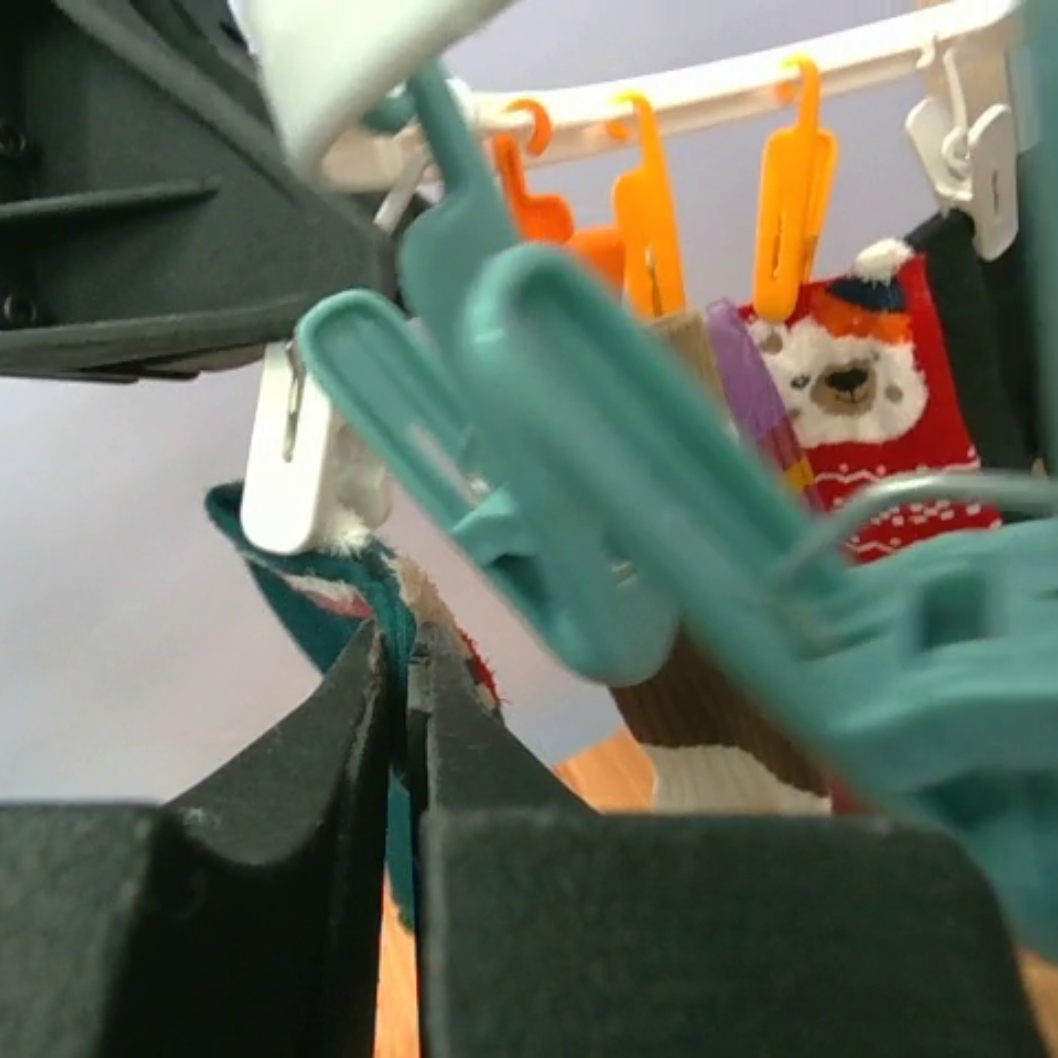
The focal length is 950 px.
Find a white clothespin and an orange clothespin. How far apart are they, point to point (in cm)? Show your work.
White clothespin: pixel (966, 148), depth ≈ 26.8 cm
Orange clothespin: pixel (803, 148), depth ≈ 26.8 cm
Offset across the image ≈ 4.7 cm
Depth offset = 26.8 − 26.8 = 0.0 cm
Distance = √(offset across the image² + depth offset²) = √(4.7² + 0.0²) = 4.7 cm
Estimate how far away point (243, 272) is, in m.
0.147
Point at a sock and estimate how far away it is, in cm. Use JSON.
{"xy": [329, 594], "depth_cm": 15.4}
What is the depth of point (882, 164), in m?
0.641
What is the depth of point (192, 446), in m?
0.602
